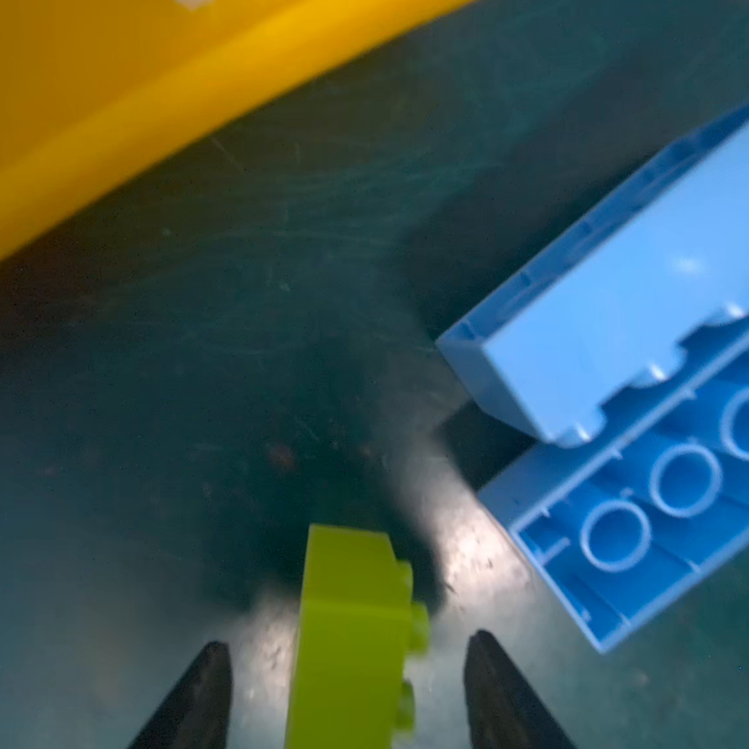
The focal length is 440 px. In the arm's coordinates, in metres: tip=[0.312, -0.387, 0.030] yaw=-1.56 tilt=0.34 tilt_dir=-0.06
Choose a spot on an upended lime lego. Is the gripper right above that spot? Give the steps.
Upended lime lego: pixel (346, 682)
Going straight down, the gripper lands at: (338, 651)
Offset right in the picture ≈ 0.001 m
Offset up in the picture ≈ 0.007 m (measured parallel to the ground, though from here the point appears below the landing spot)
Picture right, in the arm's axes = (cos(yaw), sin(yaw)) = (cos(-1.56), sin(-1.56)) = (0.011, -1.000)
Picture up, in the arm's axes = (-sin(yaw), cos(yaw)) = (1.000, 0.011)
Move = offset right * picture right + offset up * picture up = 0.001 * (0.011, -1.000) + 0.007 * (1.000, 0.011) = (0.007, -0.001) m
Target = tip + move = (0.312, -0.387) + (0.007, -0.001) = (0.319, -0.388) m
Length of the move = sqrt(0.007^2 + (-0.001)^2) = 0.007 m
Lined up (within 0.02 m)? 0.007 < 0.02, so yes
